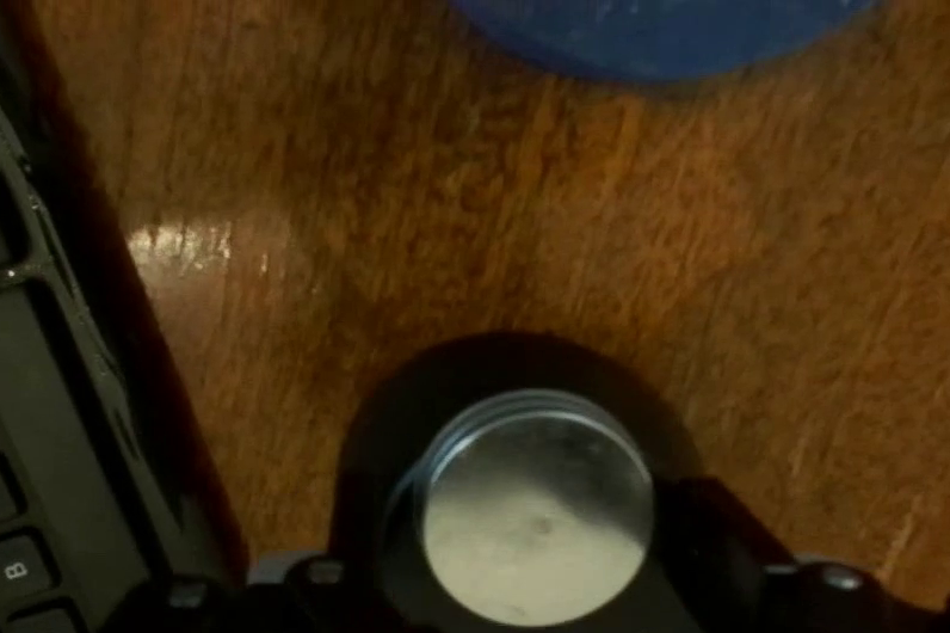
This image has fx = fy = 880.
Can you estimate how wide the silver lid at (531,472) actually is?
Answer:
Approx. 43 millimeters
Range to the silver lid at (531,472)?
Answer:
Approx. 155 millimeters
